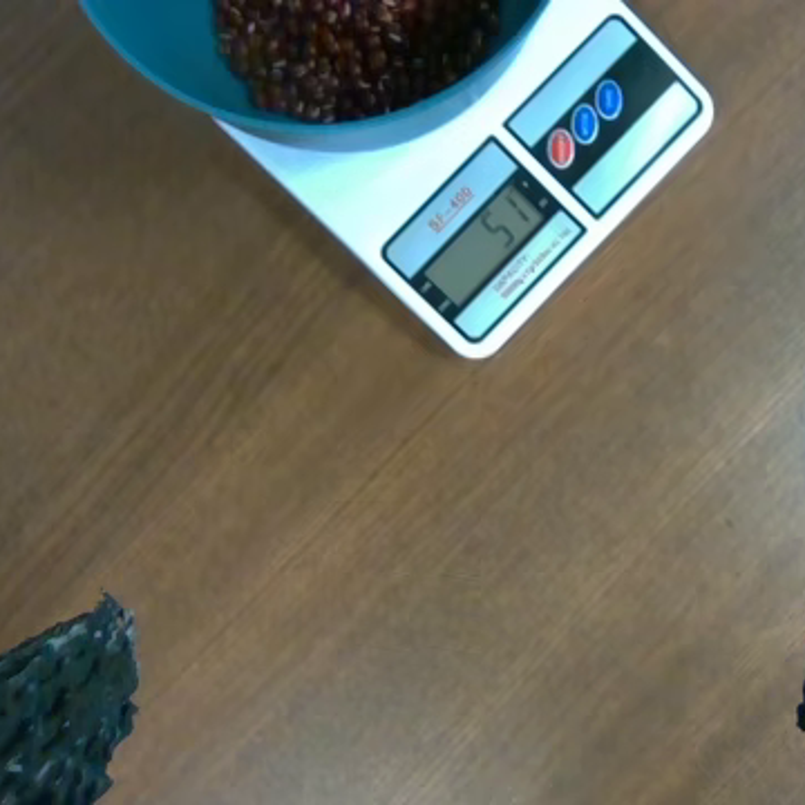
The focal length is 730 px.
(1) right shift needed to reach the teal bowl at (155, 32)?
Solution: no
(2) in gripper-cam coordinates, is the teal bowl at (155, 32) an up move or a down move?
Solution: up
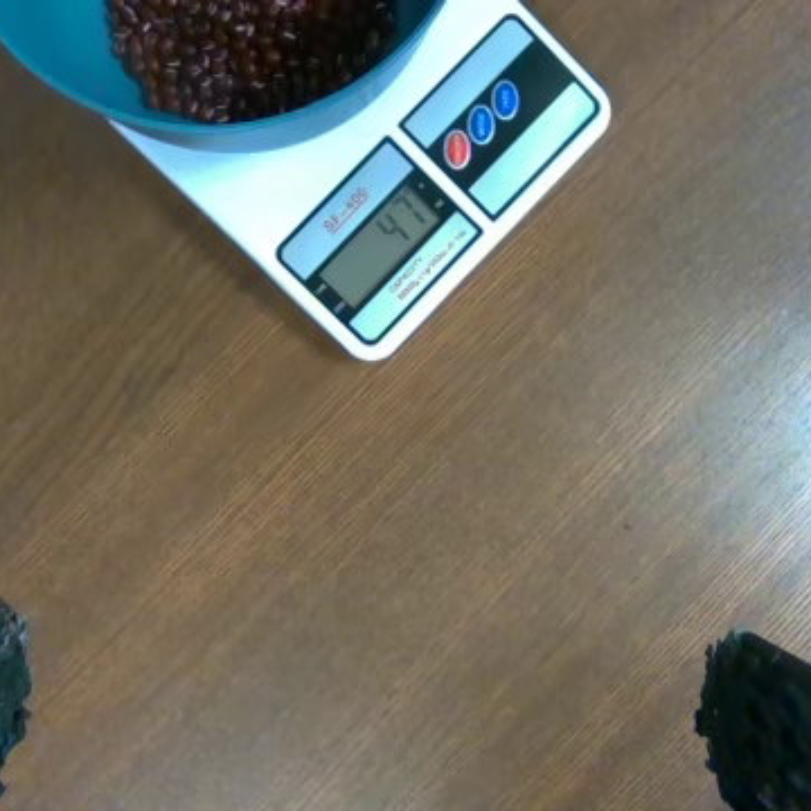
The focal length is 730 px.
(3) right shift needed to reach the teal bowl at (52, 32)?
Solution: no
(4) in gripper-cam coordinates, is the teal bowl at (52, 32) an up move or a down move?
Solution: up
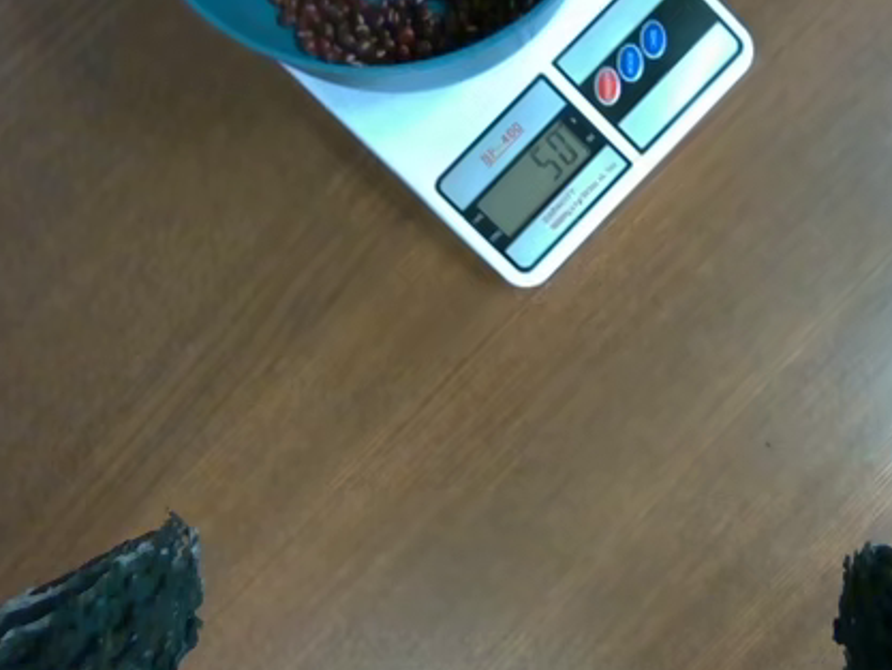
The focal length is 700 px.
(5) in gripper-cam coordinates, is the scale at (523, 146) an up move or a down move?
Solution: up
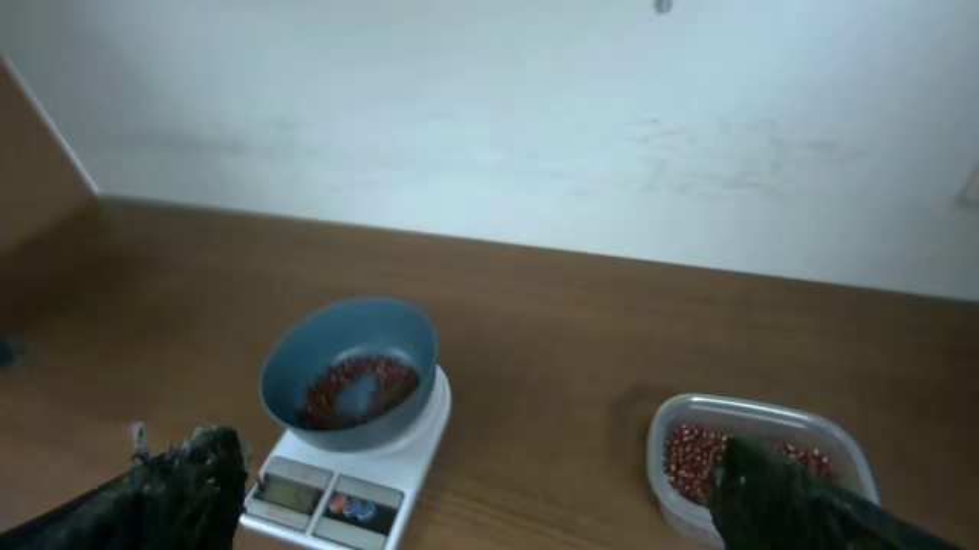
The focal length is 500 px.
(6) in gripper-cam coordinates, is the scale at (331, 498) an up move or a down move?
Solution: down
